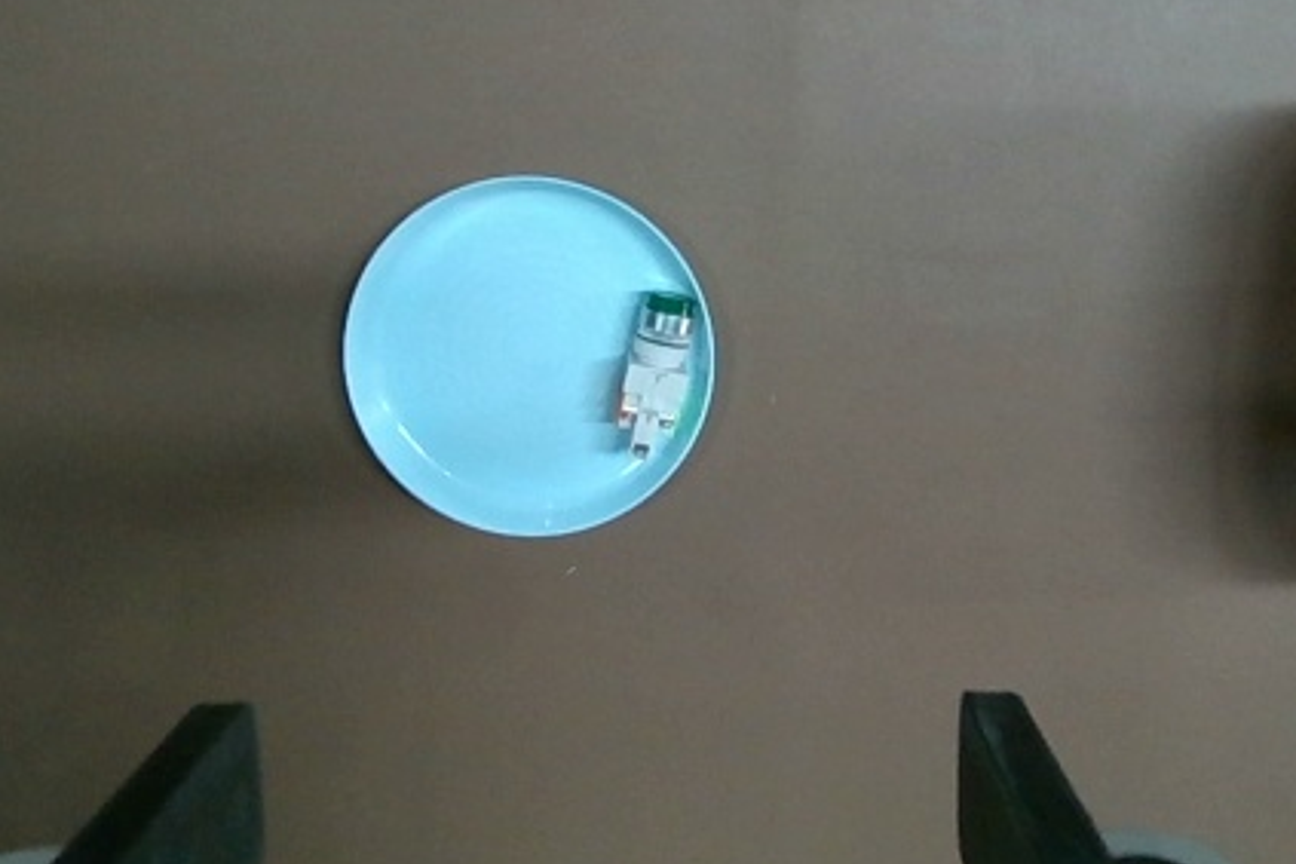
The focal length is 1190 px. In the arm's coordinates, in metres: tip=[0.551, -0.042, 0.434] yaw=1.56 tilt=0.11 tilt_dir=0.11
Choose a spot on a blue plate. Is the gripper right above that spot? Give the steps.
Blue plate: pixel (491, 310)
Where the gripper would land: (658, 235)
Error right in the image ~ -0.086 m
Error up in the image ~ -0.038 m
Image right, in the arm's axes = (cos(yaw), sin(yaw)) = (cos(1.56), sin(1.56)) = (0.011, 1.000)
Image up, in the arm's axes = (-sin(yaw), cos(yaw)) = (-1.000, 0.011)
Move = error right * image right + error up * image up = -0.086 * (0.011, 1.000) + (-0.038) * (-1.000, 0.011) = (0.037, -0.086) m
Target = tip + move = (0.551, -0.042) + (0.037, -0.086) = (0.588, -0.128) m
Distance to move = sqrt(0.037**2 + (-0.086)**2) = 0.094 m
Lined up (within 0.02 m)? 0.094 >= 0.02, so no
